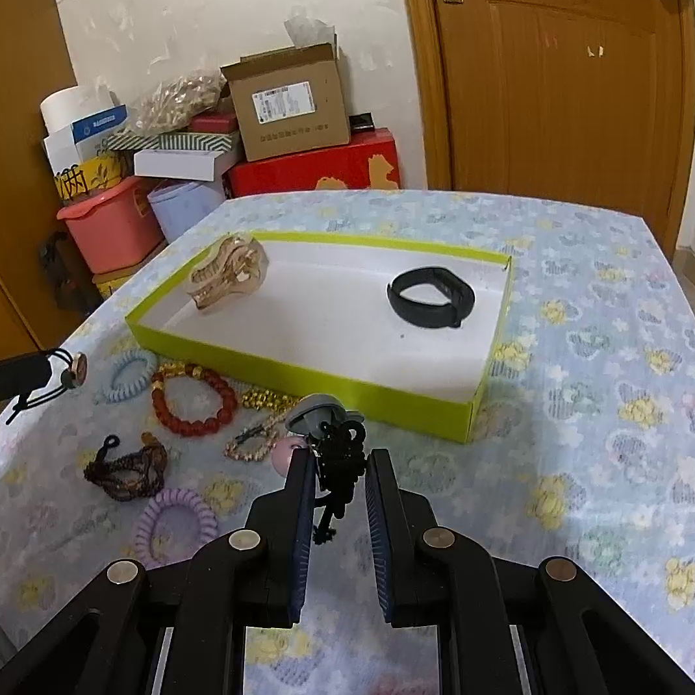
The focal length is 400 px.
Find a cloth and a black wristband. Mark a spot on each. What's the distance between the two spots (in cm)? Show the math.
Cloth: at (600, 454), depth ≈ 17.8 cm
Black wristband: at (420, 314), depth ≈ 26.8 cm
Difference across the image ≈ 11.9 cm
Depth difference = 26.8 - 17.8 = 9.0 cm
Distance = sqrt(difference across the image^2 + depth difference^2) = sqrt(11.9^2 + 9.0^2) = 14.9 cm
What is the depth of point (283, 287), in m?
0.345
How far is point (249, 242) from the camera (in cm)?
34.4
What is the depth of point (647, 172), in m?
0.833
